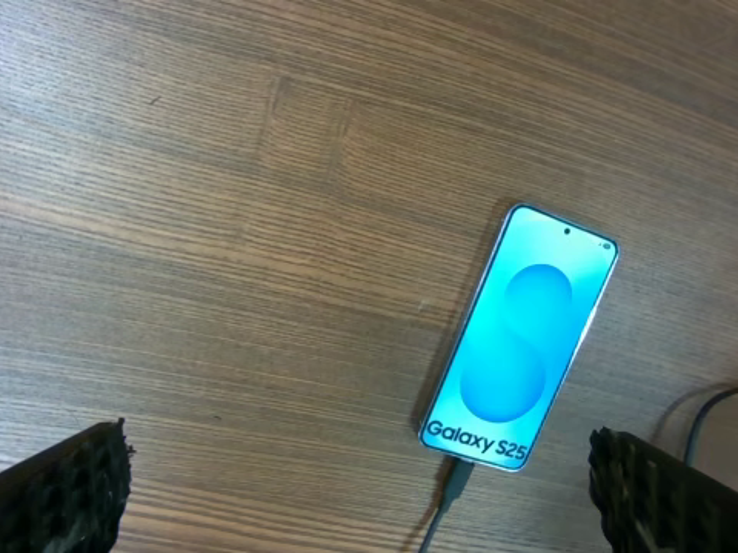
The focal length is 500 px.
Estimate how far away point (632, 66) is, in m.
0.270
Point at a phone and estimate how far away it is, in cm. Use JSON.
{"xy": [551, 261], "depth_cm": 27.3}
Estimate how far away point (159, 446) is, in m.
0.265
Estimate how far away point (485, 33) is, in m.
0.254
